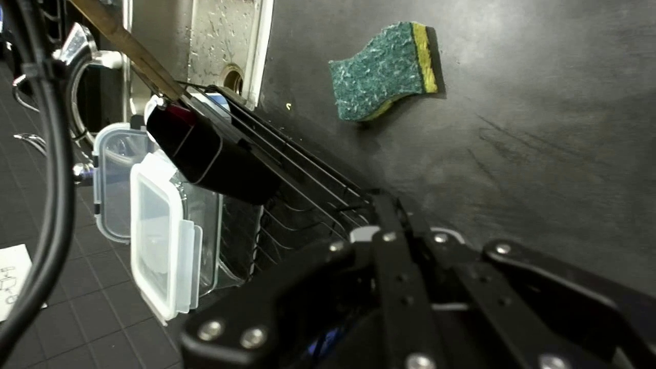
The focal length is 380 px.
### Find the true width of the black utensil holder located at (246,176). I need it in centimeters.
The black utensil holder located at (246,176): about 5.4 cm.

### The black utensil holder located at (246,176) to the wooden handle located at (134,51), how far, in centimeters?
Best guess: 14.6 cm.

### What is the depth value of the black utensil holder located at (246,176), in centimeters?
37.8 cm from the camera.

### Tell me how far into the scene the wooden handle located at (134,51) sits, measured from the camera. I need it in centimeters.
I'd estimate 28.7 cm.

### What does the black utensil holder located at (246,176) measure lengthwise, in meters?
0.177 m or so.

